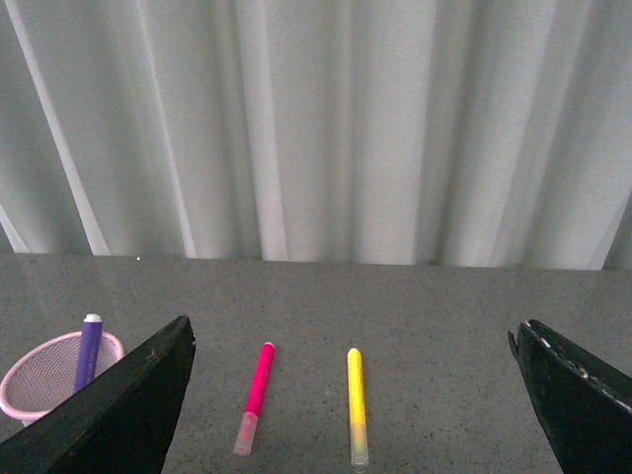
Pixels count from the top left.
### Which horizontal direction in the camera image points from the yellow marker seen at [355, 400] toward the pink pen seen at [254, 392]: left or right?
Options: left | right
left

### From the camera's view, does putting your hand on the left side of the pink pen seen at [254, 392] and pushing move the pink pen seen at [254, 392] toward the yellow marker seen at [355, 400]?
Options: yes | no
yes

